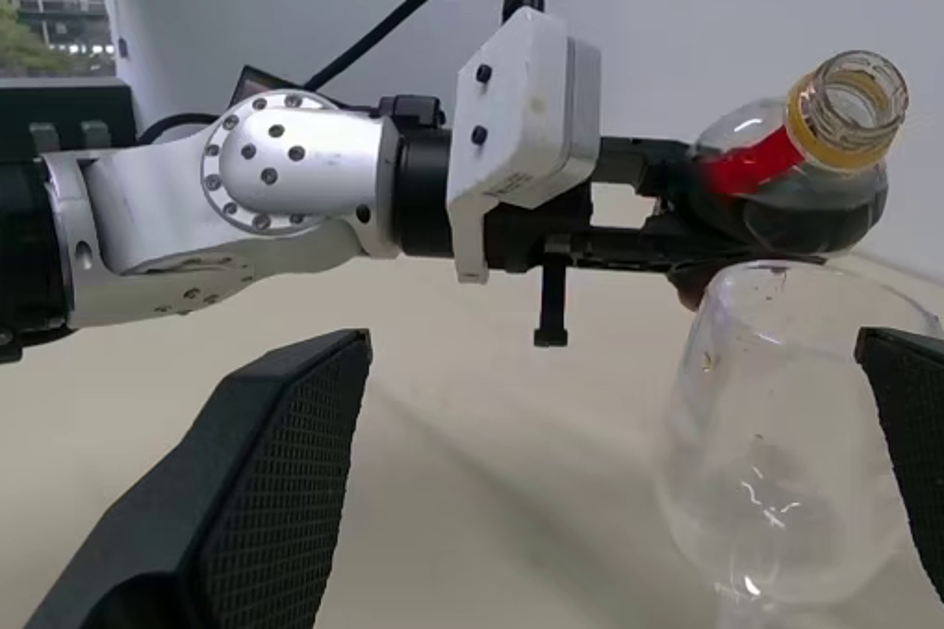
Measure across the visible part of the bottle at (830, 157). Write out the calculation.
Actual size: about 6.7 cm
Endpoints: (713, 222), (904, 118)
Size in pixels = sqrt((904 - 713)^2 + (222 - 118)^2) = 217 px
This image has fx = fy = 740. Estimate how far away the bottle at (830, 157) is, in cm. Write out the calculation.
Depth = focal length * actual size / size in pixels = 740 * 6.7 / 217 = 22.8 cm
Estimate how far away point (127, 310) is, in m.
0.254
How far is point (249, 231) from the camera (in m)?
0.240
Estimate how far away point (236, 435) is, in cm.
6.8
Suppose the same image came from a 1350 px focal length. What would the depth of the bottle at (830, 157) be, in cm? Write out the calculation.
Depth = focal length * actual size / size in pixels = 1350 * 6.7 / 217 = 41.7 cm
